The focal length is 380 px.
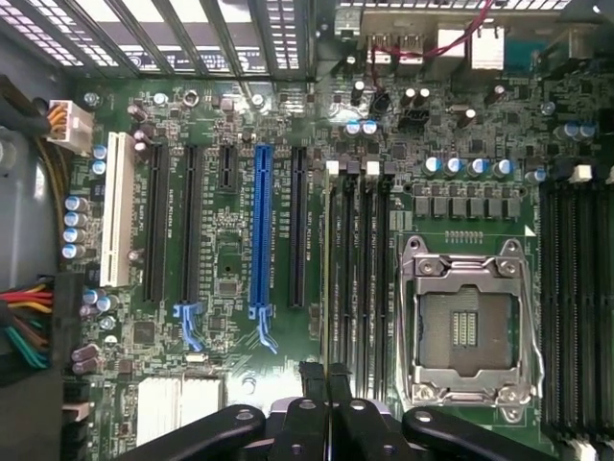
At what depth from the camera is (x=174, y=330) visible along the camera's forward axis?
21.7cm

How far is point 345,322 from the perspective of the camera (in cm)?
21.4

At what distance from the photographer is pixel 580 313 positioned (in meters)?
0.211

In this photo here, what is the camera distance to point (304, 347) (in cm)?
21.5

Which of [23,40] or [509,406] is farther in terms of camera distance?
[509,406]

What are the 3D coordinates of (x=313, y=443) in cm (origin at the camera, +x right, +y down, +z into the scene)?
(0.1, 4.5, 8.1)

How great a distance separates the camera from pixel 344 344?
0.214 m

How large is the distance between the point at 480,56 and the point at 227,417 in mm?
202

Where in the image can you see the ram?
(326, 269)

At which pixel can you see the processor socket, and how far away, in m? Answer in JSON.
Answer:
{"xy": [470, 327], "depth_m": 0.212}

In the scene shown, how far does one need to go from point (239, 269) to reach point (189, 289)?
3.0 centimetres

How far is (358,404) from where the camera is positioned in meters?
0.103

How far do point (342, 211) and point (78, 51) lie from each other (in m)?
0.166

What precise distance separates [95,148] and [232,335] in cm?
13.3

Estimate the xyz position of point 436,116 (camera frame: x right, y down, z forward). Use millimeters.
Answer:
(77, -70, 222)

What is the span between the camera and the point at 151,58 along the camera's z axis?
0.672 ft

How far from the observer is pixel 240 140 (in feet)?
0.731
